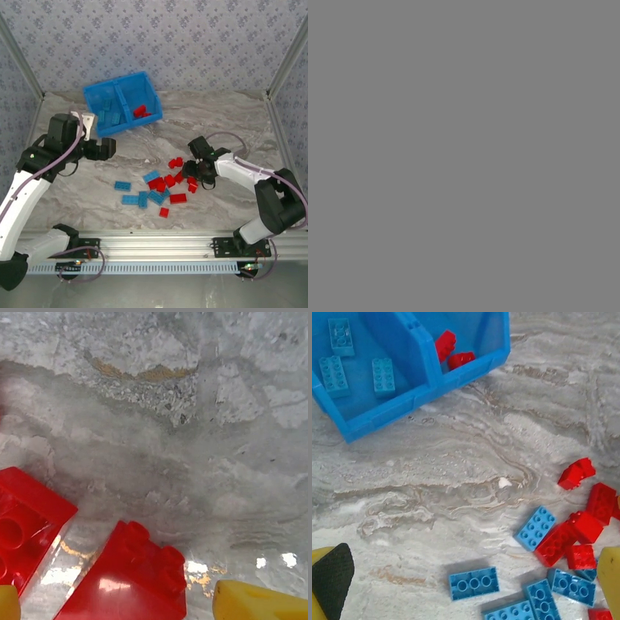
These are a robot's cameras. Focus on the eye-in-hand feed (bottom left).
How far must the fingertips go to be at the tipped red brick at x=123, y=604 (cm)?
0.6 centimetres

